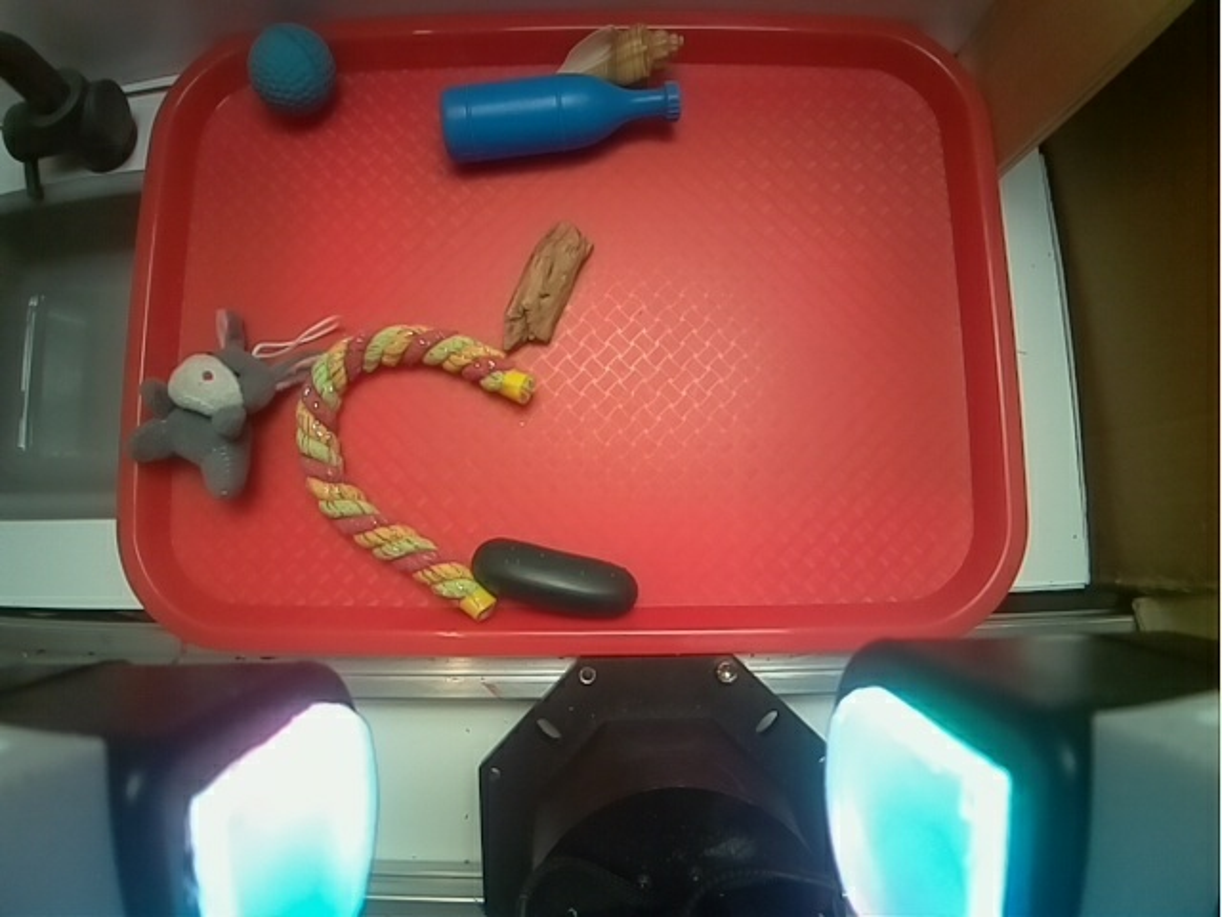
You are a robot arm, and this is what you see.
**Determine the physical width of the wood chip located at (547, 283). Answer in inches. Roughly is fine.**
It's about 1 inch across.

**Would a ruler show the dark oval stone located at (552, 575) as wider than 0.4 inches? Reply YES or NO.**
YES

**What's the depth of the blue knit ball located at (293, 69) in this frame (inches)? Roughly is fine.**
About 11 inches.

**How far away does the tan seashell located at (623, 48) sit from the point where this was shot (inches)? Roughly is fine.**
11 inches or so.

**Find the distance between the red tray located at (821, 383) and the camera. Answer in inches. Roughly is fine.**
I'd estimate 12 inches.

